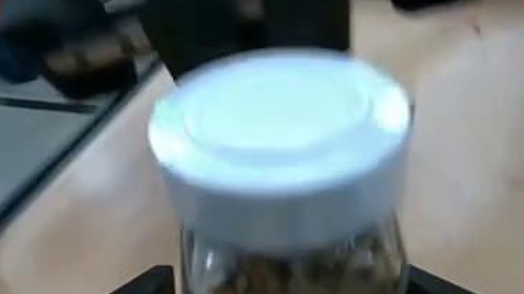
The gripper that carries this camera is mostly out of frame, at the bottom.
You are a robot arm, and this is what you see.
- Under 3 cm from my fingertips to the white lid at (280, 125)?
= No
